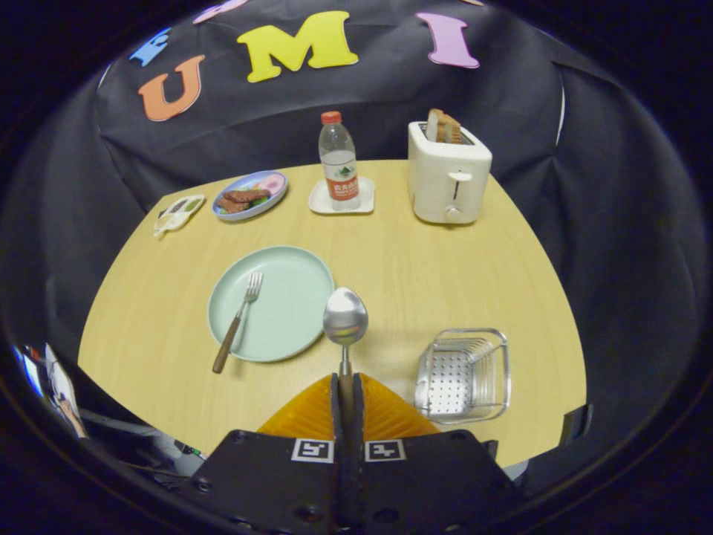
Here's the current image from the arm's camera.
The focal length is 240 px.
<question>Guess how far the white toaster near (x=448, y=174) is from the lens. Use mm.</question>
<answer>325 mm.</answer>
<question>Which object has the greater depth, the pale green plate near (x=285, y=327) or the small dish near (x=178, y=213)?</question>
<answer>The small dish.</answer>
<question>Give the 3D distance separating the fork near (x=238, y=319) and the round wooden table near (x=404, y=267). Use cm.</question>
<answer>27.0 cm.</answer>
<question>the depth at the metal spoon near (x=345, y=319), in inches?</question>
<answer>6.2 in.</answer>
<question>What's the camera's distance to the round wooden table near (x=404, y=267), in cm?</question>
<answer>38.0 cm.</answer>
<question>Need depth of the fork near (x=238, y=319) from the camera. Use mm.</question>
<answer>307 mm.</answer>
